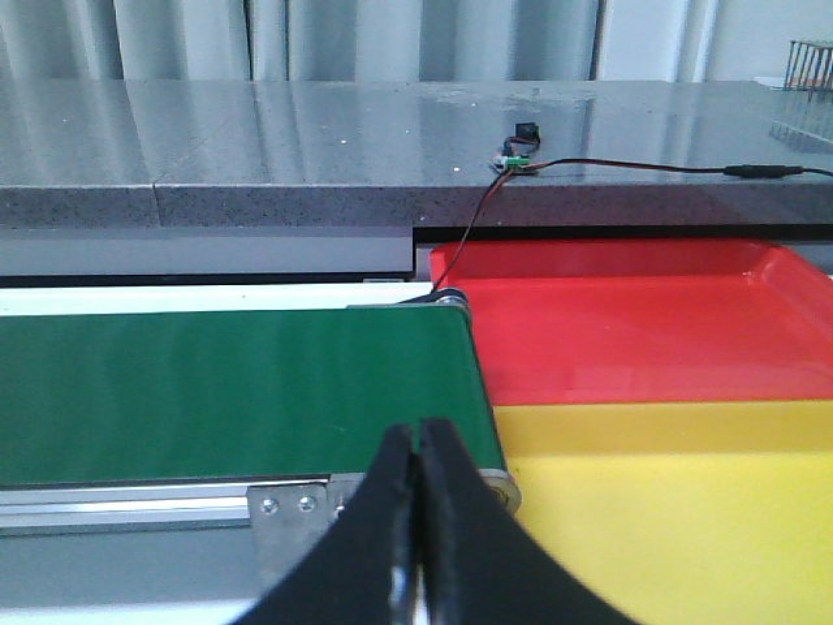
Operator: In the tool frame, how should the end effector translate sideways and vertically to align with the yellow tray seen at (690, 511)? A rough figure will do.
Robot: Right 14 cm, then down 15 cm
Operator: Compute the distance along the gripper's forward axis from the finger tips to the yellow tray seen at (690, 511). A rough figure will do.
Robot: About 18 cm
